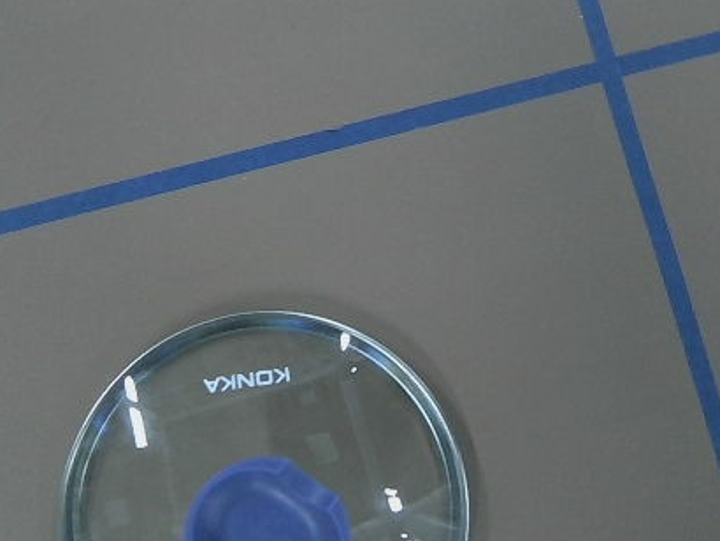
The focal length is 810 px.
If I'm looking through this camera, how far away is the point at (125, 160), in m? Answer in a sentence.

It's 0.363m away.

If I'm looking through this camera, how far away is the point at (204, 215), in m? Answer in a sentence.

It's 0.365m away.

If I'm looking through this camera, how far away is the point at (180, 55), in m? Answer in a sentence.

It's 0.368m away.

